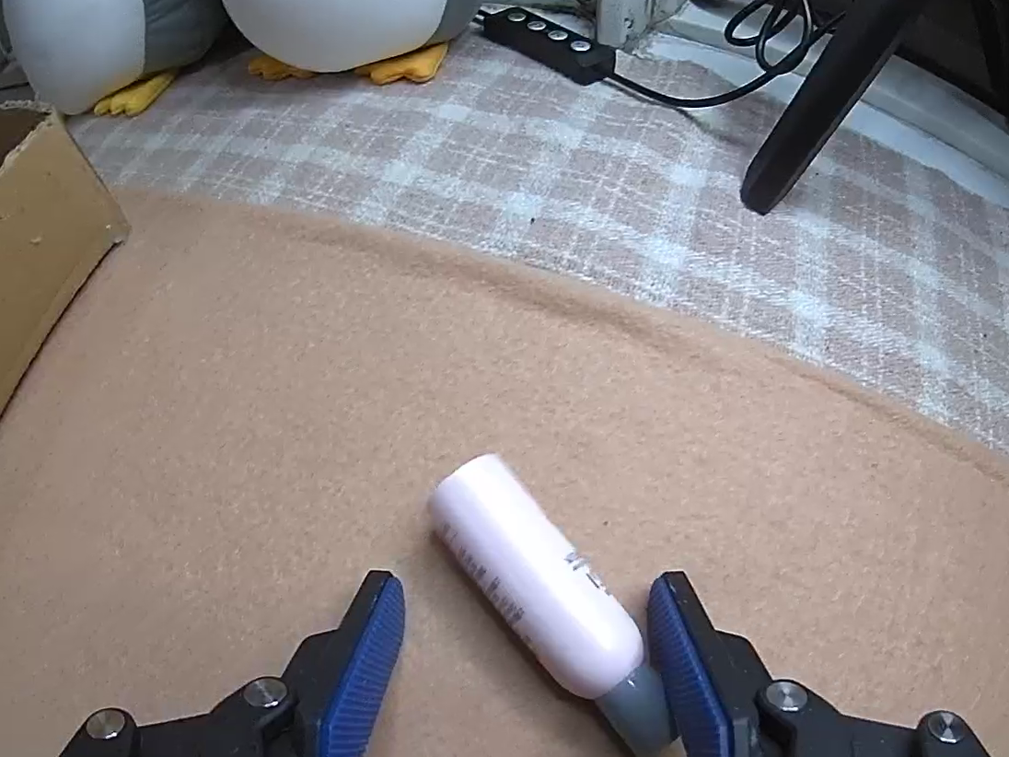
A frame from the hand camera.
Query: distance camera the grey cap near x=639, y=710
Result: 10.1 cm
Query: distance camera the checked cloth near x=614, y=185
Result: 17.7 cm
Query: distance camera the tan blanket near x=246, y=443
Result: 14.1 cm
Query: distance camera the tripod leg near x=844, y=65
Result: 12.5 cm
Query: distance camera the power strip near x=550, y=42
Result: 20.4 cm
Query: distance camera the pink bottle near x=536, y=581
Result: 10.7 cm
